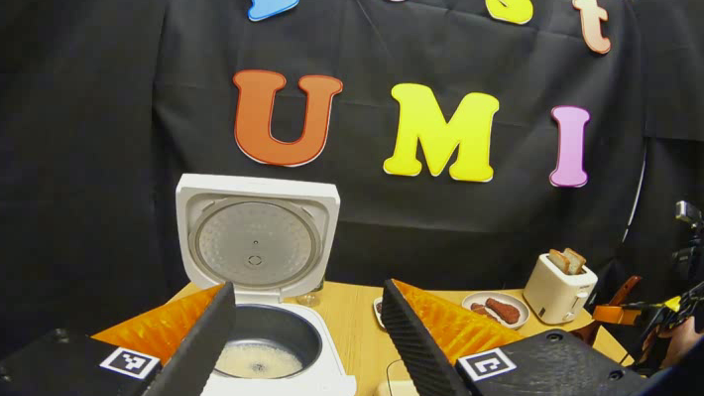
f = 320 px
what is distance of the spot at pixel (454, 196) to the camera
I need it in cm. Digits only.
87.8
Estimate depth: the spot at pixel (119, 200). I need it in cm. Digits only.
69.2
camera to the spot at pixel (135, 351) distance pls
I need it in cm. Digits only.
6.9
